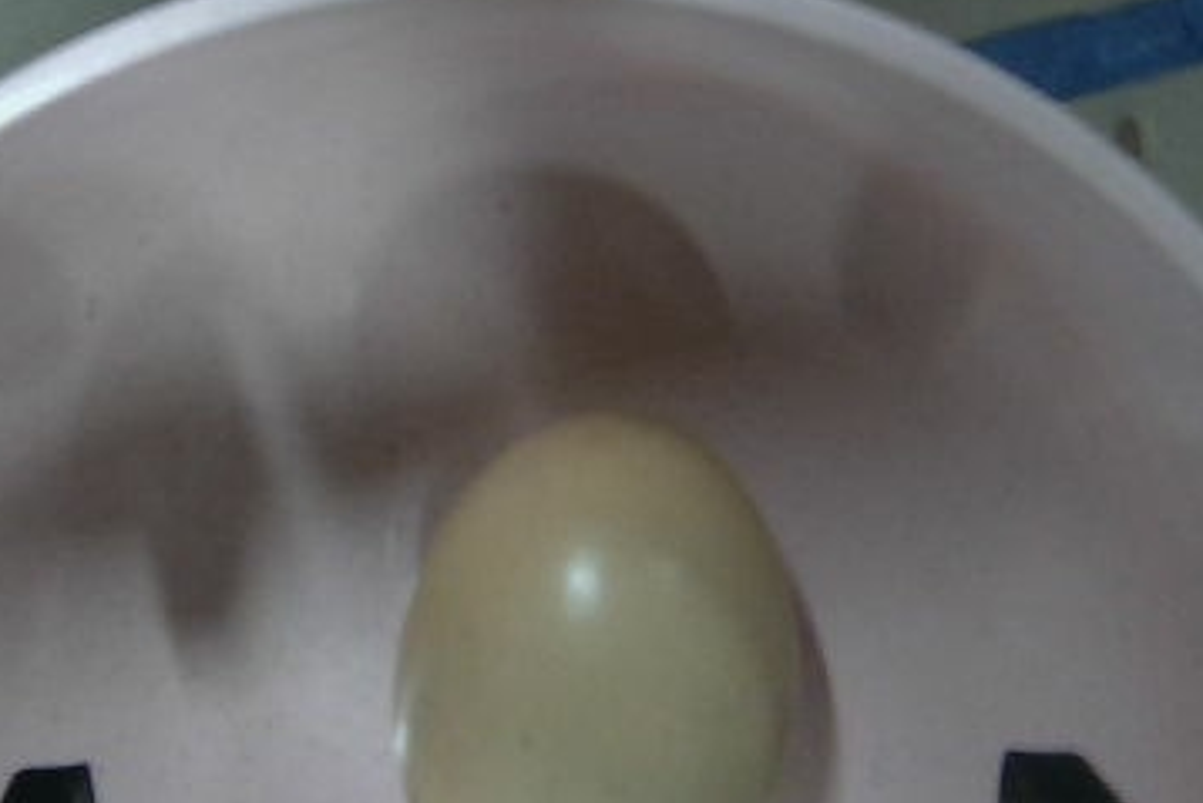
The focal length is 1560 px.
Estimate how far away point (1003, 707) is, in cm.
16.2
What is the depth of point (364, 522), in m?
0.183
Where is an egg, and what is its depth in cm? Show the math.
Location: (603, 629)
Edges: (401, 658), (786, 722)
Size in pixels = sqrt((786 - 401)^2 + (722 - 658)^2) = 390 px
Physical size: about 3.9 cm
Depth = focal length * physical size / size in pixels = 1560 * 3.9 / 390 = 15.6 cm
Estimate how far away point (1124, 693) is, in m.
0.148
